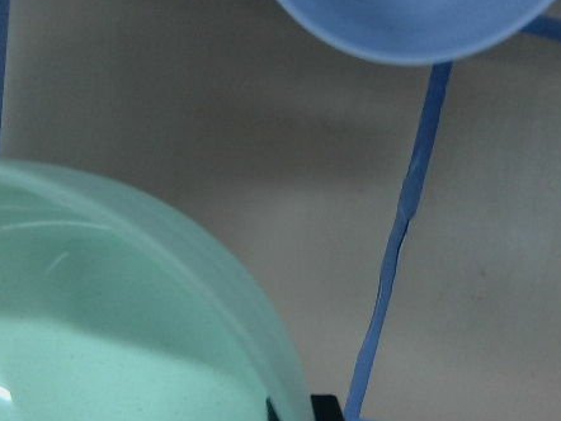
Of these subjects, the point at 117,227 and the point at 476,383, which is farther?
the point at 476,383

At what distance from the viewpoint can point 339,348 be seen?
0.350 metres

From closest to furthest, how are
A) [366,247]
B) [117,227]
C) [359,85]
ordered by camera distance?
[117,227] < [359,85] < [366,247]

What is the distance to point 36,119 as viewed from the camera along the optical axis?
1.067 ft

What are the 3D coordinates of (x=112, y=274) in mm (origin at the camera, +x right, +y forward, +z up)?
(-48, 165, -18)

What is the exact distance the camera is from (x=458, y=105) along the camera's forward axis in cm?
31.7

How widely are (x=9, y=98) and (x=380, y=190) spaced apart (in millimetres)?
212

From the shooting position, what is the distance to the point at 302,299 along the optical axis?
0.343 m

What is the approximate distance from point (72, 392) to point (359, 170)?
20.3 centimetres

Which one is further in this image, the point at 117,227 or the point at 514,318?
the point at 514,318

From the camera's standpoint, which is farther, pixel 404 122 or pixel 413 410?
pixel 413 410

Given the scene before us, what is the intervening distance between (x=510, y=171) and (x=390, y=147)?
67 millimetres

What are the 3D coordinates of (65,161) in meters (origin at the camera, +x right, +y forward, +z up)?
(-0.122, 0.330, 0.028)

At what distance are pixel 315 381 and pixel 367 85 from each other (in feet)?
0.576

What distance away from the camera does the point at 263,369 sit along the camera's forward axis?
5.10 inches

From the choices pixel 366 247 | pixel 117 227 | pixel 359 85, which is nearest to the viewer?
pixel 117 227

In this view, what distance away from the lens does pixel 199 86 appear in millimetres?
319

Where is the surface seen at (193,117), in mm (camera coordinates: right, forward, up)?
(-48, 322, 51)

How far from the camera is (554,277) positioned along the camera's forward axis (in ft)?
1.104

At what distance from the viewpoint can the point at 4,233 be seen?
0.520ft

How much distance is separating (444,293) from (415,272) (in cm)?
2.1

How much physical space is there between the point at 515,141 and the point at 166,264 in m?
0.243

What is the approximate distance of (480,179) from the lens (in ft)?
1.069
